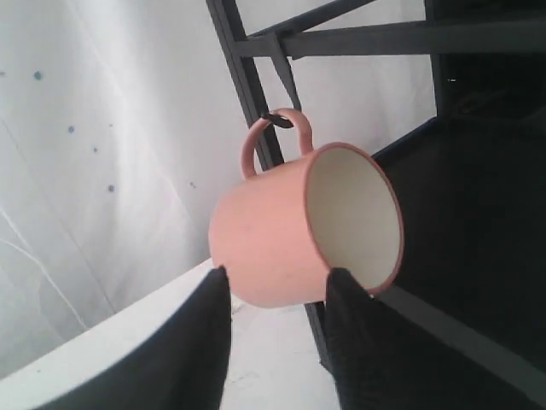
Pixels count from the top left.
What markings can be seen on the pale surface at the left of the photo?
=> It has a few small, dark bluish spots scattered over it.
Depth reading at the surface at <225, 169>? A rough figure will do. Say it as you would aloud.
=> Seventy-five centimetres.
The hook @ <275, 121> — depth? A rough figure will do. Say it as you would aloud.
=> Twenty-five centimetres.
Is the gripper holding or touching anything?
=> The dark gripper fingers are right by the pink mug, but the photo doesn't clearly show whether they are touching it.
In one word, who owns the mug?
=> Unknown
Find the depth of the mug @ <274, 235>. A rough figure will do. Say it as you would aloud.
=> Twenty-two centimetres.
